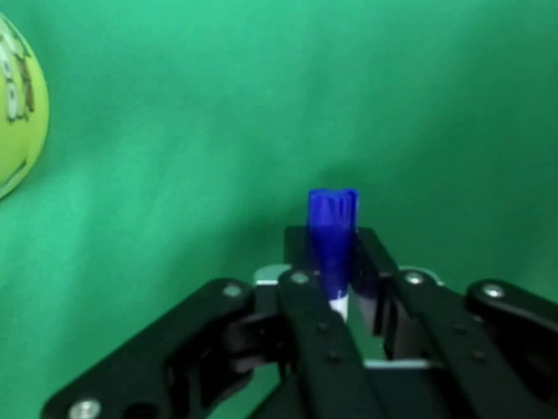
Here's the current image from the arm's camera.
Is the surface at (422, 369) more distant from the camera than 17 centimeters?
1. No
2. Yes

1. No

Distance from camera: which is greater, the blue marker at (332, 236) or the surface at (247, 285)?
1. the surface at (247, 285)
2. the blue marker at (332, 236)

2. the blue marker at (332, 236)

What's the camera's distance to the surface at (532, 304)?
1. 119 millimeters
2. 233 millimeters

1. 119 millimeters

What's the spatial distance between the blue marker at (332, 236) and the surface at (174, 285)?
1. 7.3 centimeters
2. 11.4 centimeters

1. 7.3 centimeters

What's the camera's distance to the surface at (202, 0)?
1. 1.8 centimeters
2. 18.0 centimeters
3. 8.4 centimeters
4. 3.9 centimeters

2. 18.0 centimeters

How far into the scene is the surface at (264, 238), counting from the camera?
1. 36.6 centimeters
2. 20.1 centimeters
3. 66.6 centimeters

2. 20.1 centimeters

